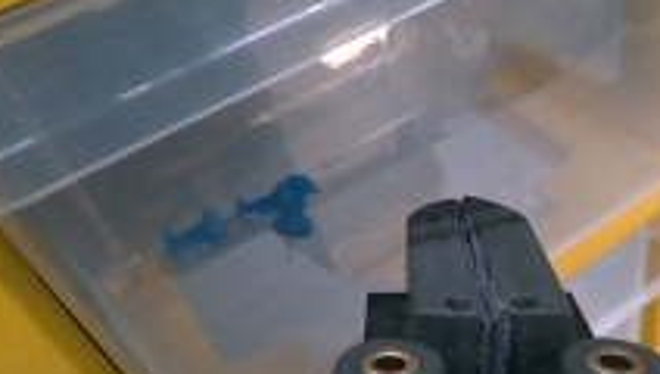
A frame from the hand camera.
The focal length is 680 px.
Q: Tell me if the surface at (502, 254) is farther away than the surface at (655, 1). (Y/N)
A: N
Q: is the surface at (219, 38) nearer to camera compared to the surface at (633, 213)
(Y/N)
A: Y
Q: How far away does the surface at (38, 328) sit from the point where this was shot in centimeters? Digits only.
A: 8.1
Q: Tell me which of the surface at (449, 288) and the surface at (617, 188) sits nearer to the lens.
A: surface at (449, 288)
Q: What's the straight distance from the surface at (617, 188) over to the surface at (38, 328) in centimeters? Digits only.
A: 11.2
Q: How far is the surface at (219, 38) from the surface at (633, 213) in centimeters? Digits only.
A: 10.5
